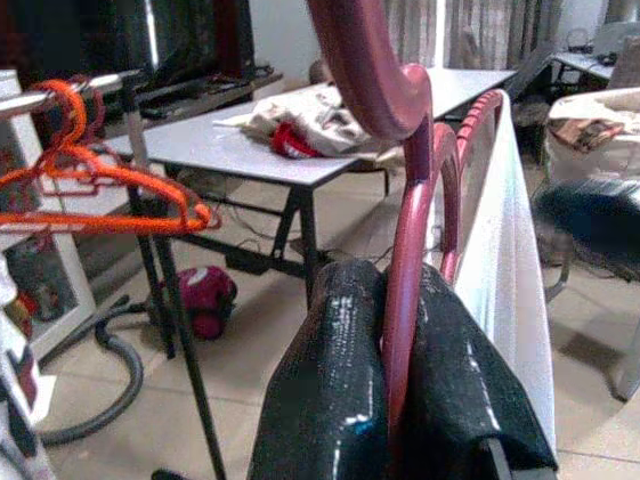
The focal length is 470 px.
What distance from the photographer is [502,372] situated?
61 millimetres

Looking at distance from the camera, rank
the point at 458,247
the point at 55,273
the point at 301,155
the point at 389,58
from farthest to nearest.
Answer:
the point at 55,273
the point at 301,155
the point at 458,247
the point at 389,58

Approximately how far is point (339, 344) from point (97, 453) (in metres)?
1.201

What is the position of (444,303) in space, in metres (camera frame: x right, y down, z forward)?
(0.019, 0.010, 0.071)

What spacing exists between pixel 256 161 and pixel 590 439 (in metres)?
0.942

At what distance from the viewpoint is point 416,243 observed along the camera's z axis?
0.240ft

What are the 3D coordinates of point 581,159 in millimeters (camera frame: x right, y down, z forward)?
(584, -181, 1002)

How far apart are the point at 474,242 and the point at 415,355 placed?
0.288 feet

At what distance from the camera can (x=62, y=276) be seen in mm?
1336

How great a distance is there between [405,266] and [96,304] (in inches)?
64.61

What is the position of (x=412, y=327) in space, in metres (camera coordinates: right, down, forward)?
(0.013, 0.012, 0.065)

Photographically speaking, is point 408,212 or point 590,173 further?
point 590,173

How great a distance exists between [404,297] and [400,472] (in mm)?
24

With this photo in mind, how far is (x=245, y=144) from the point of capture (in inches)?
39.68

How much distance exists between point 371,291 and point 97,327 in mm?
1501

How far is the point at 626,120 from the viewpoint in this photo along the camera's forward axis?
0.972m

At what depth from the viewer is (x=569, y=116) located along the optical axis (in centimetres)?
99.0

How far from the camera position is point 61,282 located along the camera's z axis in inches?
52.95

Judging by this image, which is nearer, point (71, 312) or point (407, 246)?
point (407, 246)

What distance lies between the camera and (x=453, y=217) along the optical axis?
0.135 meters

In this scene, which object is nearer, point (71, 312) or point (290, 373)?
point (290, 373)

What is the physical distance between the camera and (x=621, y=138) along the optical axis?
0.943 m

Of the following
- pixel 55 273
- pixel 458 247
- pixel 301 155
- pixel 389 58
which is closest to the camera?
pixel 389 58
